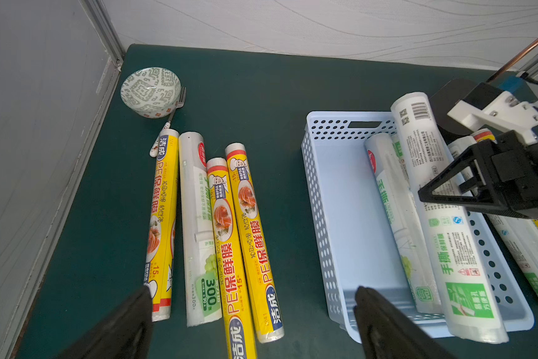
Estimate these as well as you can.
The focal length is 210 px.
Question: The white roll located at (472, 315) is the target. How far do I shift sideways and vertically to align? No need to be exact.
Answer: 22 centimetres right and 13 centimetres down

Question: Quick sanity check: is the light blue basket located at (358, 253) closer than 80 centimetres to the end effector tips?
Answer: yes

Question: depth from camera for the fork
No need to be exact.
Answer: 43 centimetres

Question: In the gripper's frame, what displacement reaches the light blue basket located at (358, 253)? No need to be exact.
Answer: 18 centimetres right, 18 centimetres down and 21 centimetres forward

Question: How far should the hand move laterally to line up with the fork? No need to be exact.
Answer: 21 centimetres left

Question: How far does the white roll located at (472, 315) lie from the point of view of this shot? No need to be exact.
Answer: 21 centimetres

